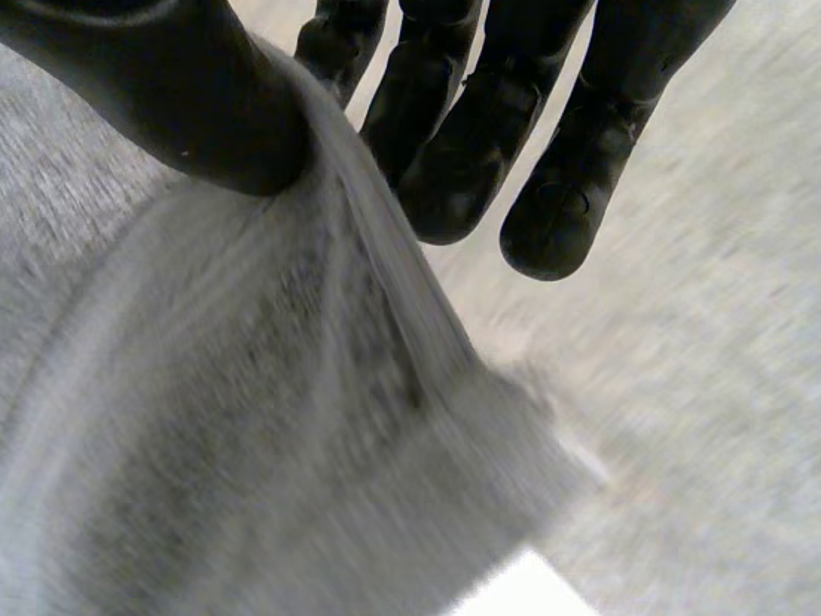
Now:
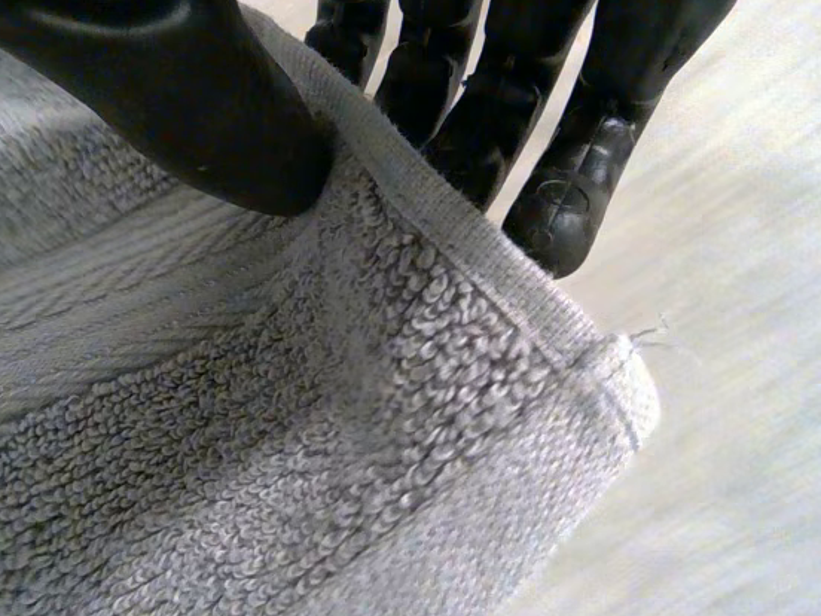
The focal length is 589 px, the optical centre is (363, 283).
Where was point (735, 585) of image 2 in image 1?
out of view
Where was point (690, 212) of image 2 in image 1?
[781, 95]
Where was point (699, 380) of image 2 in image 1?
out of view
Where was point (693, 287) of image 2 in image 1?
[802, 163]
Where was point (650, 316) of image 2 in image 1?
[765, 200]
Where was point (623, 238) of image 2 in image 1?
[721, 139]
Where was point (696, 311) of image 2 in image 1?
[811, 183]
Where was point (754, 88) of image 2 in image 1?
out of view
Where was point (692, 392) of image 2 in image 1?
out of view
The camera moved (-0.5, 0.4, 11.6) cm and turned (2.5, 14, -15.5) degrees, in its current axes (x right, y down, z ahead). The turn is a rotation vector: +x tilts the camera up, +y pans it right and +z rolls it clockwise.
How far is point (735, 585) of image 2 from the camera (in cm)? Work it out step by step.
In image 1: out of view, so can't triangulate
Estimated depth ≈ 44.9 cm
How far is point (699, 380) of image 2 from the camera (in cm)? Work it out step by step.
In image 1: out of view, so can't triangulate
Estimated depth ≈ 46.4 cm
